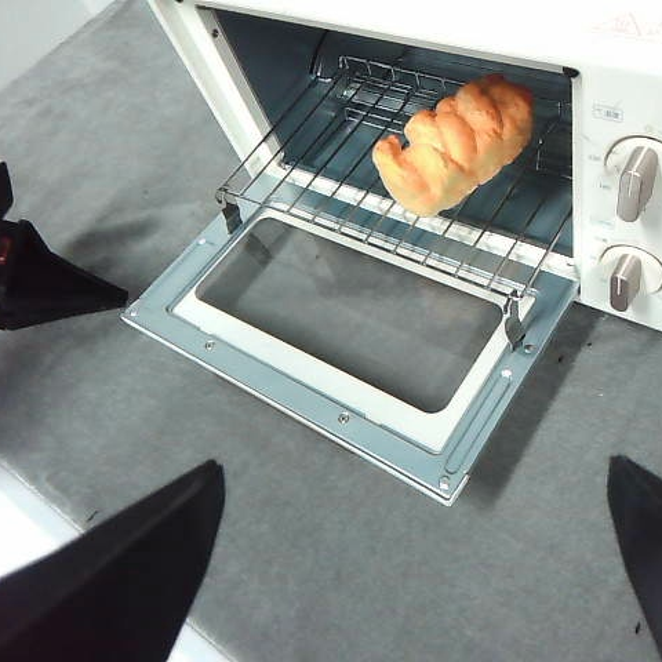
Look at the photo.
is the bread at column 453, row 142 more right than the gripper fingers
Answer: yep
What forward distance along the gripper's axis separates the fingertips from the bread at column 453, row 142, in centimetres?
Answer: Still 29.0 centimetres.
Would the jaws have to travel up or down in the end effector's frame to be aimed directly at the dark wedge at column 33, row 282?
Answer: Shift down.
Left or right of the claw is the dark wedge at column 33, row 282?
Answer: Confirmed: left.
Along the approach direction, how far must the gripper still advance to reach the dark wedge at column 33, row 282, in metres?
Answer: The dark wedge at column 33, row 282 is 0.341 metres ahead.
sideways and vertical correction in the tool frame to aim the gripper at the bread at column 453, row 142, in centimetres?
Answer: It's 2.3 centimetres right and 4.1 centimetres up.
